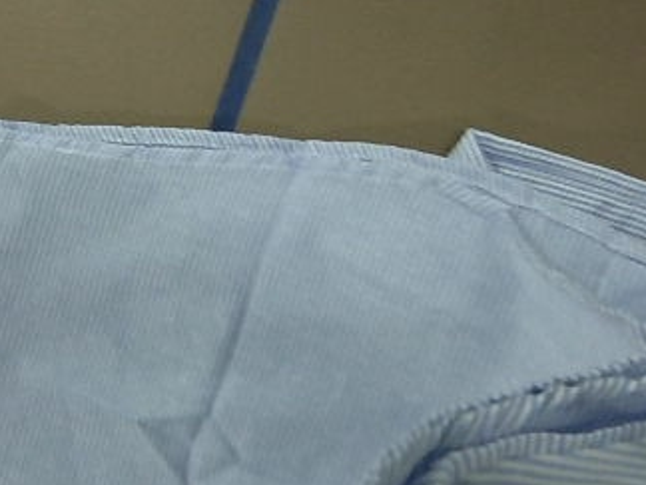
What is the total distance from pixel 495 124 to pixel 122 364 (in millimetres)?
169

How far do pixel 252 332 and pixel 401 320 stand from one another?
5.6 centimetres

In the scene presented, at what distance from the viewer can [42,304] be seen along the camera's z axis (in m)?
0.36

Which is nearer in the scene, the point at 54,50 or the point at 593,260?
the point at 593,260

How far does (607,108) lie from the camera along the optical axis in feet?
1.06

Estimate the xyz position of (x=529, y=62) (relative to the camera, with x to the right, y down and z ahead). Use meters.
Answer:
(0.073, -0.064, 0.327)

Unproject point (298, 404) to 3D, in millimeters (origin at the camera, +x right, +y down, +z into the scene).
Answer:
(-9, 59, 346)

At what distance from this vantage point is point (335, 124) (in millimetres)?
340

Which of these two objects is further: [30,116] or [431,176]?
[30,116]

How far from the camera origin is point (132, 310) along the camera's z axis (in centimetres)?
35.7

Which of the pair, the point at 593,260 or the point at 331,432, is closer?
the point at 593,260

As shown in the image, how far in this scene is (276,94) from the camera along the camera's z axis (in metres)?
0.34

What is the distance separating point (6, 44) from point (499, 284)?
213 millimetres

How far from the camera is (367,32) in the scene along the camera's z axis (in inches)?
13.19

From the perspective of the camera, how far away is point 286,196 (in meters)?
0.34

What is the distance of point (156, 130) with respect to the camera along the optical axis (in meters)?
0.35

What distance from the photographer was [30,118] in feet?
1.18

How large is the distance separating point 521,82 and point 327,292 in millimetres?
102

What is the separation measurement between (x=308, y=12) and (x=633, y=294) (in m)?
0.15

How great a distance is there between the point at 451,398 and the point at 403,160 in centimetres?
8.6

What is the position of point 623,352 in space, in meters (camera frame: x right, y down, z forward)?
(0.097, 0.035, 0.307)
